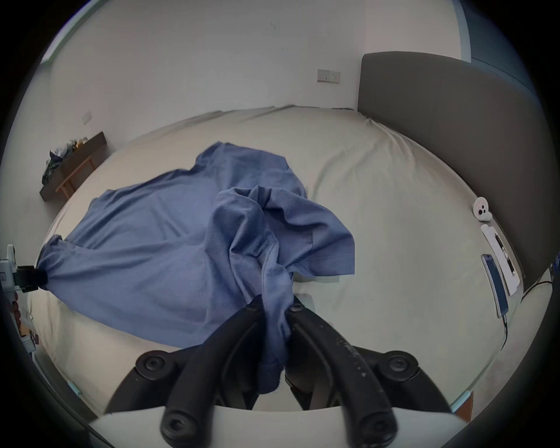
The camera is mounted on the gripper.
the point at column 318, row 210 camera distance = 0.165 metres.
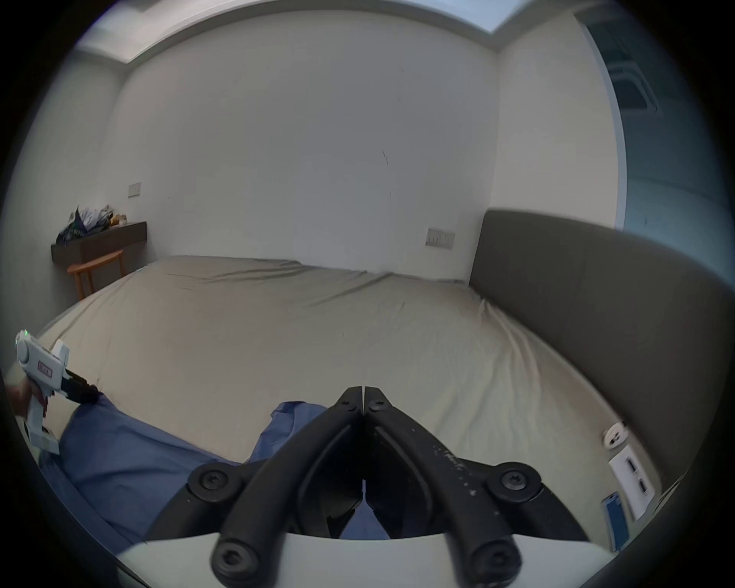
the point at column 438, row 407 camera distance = 0.389 metres.
